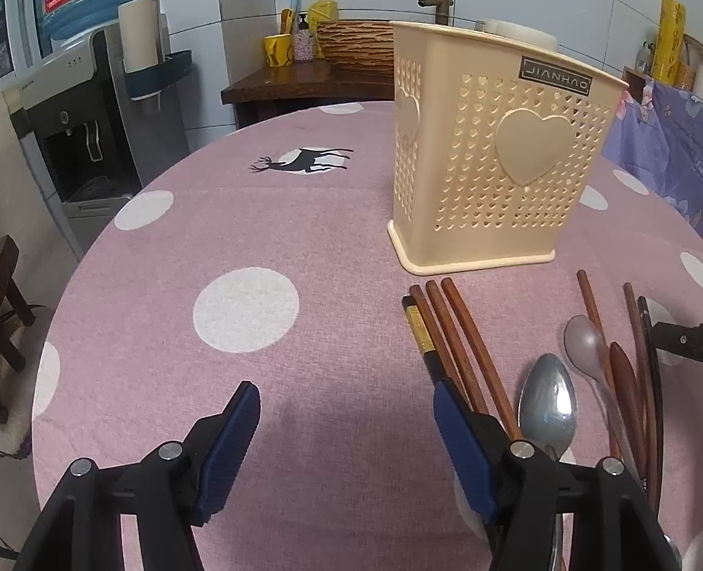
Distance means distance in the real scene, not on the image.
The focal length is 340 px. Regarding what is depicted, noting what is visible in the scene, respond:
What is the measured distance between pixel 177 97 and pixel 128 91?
8.82 inches

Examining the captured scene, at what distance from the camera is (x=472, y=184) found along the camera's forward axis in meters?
0.174

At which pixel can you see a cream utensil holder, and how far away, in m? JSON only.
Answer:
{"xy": [499, 162], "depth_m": 0.163}

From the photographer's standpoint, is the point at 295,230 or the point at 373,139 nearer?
the point at 295,230

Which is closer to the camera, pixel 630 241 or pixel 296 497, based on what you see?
pixel 296 497

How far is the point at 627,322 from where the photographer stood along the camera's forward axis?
190mm

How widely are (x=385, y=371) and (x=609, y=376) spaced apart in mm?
143

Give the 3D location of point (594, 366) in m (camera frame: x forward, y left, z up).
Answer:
(0.160, -0.149, -0.048)

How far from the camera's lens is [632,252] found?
0.248m

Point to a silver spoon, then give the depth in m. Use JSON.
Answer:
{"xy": [548, 412], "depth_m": 0.136}

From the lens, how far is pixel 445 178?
0.559ft

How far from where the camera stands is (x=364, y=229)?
0.840ft

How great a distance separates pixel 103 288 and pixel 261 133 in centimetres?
29.4

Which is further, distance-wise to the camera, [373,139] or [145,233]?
[373,139]

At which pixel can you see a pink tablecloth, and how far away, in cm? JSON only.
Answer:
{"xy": [292, 238], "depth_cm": 24.9}

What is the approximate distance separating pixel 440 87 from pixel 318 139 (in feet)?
0.920

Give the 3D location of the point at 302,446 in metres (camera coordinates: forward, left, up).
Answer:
(0.144, 0.023, -0.076)

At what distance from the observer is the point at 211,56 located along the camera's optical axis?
2.098 ft

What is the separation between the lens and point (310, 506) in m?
0.124

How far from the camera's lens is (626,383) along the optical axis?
14.7cm
